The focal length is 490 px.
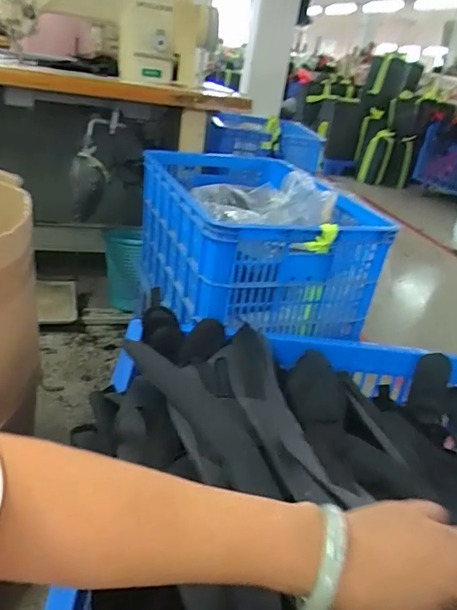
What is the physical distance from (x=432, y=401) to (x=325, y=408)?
1.060 feet

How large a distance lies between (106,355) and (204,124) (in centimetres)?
74.2

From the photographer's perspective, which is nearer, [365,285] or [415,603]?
[415,603]

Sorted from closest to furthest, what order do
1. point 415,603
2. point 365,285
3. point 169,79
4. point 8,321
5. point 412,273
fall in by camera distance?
point 415,603 < point 8,321 < point 365,285 < point 169,79 < point 412,273

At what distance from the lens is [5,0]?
1299 mm

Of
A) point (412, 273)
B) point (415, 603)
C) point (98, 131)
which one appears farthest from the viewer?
point (412, 273)

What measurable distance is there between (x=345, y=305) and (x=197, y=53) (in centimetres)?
99.7

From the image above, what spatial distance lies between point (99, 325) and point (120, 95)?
0.709 metres

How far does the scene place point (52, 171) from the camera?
1.592 metres

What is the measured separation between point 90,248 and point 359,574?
62.98 inches

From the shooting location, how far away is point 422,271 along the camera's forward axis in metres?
2.598

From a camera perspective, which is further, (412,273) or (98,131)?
(412,273)

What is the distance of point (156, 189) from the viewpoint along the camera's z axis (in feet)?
3.902

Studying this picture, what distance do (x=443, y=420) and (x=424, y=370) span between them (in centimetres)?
10.6

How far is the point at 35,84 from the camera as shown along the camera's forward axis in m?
1.215

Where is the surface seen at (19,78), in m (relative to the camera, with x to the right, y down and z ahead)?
(-0.526, -0.567, 1.219)

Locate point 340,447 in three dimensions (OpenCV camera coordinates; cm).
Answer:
(16.4, 20.9, 71.2)

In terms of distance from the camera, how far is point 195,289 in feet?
3.138

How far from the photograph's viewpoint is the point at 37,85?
1.221m

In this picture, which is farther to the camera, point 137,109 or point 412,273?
point 412,273

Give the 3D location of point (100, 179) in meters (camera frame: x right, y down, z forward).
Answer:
(-0.360, -0.353, 1.362)

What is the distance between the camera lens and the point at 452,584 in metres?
0.295

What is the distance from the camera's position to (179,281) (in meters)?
1.054
